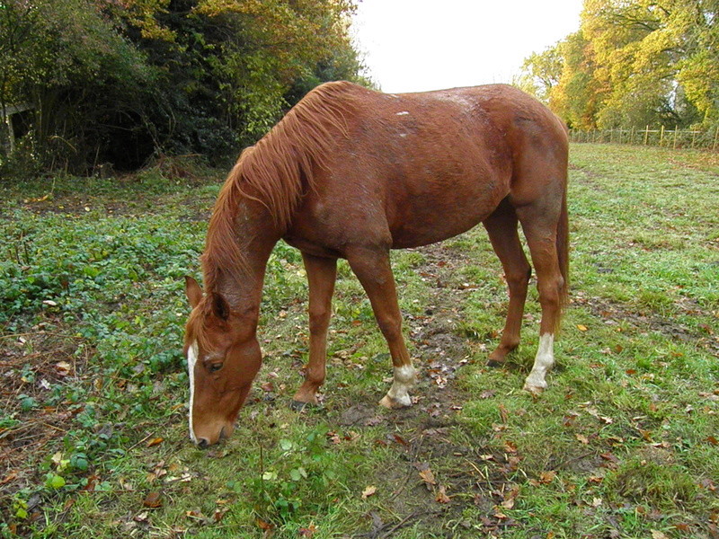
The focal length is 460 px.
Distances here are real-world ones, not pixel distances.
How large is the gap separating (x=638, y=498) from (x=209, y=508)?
2.29 metres

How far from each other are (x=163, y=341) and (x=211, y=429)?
1459 millimetres

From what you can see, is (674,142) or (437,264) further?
(674,142)

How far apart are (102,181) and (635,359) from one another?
1207 cm

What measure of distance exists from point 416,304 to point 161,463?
3.09 meters

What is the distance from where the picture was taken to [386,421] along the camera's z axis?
3.22m

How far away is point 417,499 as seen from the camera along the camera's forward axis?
253cm

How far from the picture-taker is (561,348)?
408 centimetres

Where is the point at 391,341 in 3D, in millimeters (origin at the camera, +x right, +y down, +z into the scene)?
(226, 512, 3275)

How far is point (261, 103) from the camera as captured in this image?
14.4 meters

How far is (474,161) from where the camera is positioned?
10.9ft

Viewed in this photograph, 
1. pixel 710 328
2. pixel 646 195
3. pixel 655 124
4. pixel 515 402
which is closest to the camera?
pixel 515 402

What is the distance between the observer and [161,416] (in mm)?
3211

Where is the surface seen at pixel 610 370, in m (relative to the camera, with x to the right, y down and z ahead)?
(2.00, 0.81, 3.69)

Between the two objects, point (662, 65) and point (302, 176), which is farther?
point (662, 65)

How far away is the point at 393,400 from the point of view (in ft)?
11.1

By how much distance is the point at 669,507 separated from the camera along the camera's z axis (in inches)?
94.0

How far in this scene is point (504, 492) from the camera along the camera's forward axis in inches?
100

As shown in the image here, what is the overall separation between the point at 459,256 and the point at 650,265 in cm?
253

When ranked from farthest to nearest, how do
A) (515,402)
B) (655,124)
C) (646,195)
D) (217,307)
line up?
1. (655,124)
2. (646,195)
3. (515,402)
4. (217,307)

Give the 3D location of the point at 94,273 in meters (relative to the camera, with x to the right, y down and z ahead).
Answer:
(-2.86, 0.04, 5.00)

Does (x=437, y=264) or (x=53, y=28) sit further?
(x=53, y=28)

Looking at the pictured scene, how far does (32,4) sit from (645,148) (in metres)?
29.1
